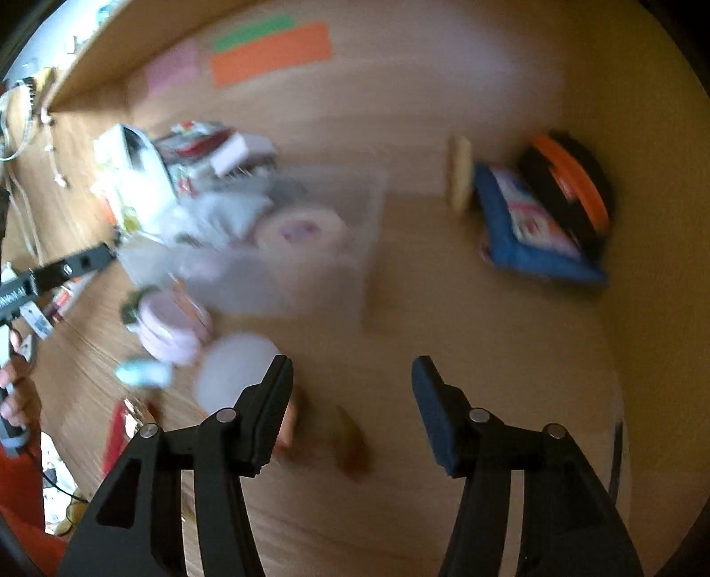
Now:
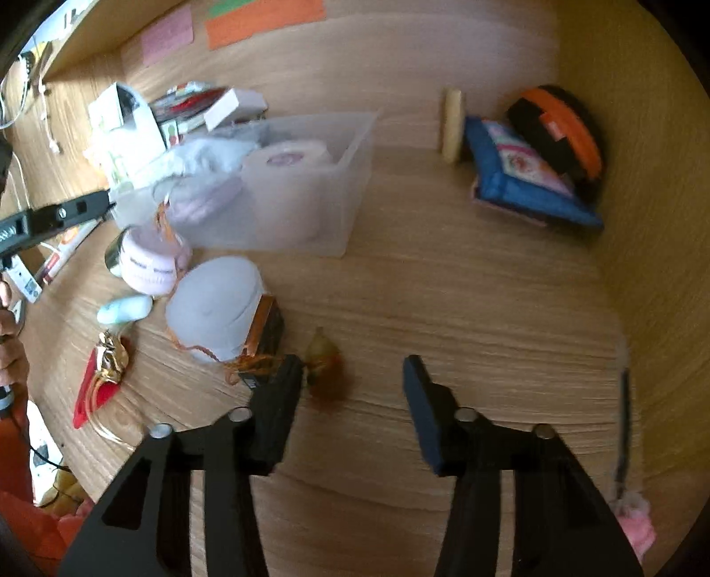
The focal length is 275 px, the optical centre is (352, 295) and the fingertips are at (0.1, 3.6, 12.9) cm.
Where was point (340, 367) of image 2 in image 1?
[361, 442]
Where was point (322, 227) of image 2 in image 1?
[340, 303]
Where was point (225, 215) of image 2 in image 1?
[240, 278]
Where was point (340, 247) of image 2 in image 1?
[357, 319]
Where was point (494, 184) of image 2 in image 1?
[504, 250]
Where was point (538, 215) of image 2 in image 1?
[545, 276]
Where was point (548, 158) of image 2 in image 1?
[556, 215]
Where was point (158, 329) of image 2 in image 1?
[183, 396]
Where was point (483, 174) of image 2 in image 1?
[493, 236]
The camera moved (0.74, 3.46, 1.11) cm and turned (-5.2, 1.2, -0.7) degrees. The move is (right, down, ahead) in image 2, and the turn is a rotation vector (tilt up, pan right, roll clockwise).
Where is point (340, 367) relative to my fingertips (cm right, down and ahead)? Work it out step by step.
In image 1: (361, 442)
Lens distortion: too large to triangulate
Depth ≈ 14.3 cm
Right of the camera = (x - centre x) × depth / focal length = (340 - 352) × 14.3 / 275 = -0.6 cm
Down from the camera = (y - centre y) × depth / focal length = (367 - 295) × 14.3 / 275 = 3.7 cm
Offset = (right, down, depth) - fingertips = (-0.6, 3.7, 14.3) - (0.1, 3.6, 12.9) = (-0.7, 0.1, 1.4) cm
Is that point where the fingertips would close? maybe
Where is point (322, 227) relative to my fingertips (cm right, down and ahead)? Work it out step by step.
In image 1: (340, 303)
Lens distortion: small
Without the rotation = (340, 303) rotated by (5.2, -1.2, 0.7) degrees = (334, 278)
Parallax in y = 278 - 227 = 51 px
Pixels from centre = 278 - 295 = -17 px
Depth = (focal length × move down - pixels from centre × move ahead) / parallax = (275 × 3.46 - (-17) × 1.11) / 51 = (951.5 - (-18.87)) / 51 = 970.37 / 51 = 19.0 cm
Right of the camera = (x - centre x) × depth / focal length = (322 - 352) × 19.0 / 275 = -2.1 cm
Down from the camera = (y - centre y) × depth / focal length = (227 - 295) × 19.0 / 275 = -4.7 cm
Offset = (right, down, depth) - fingertips = (-2.1, -4.7, 19.0) - (0.1, 3.6, 12.9) = (-2.2, -8.3, 6.1) cm
Is that point where the fingertips would close? no
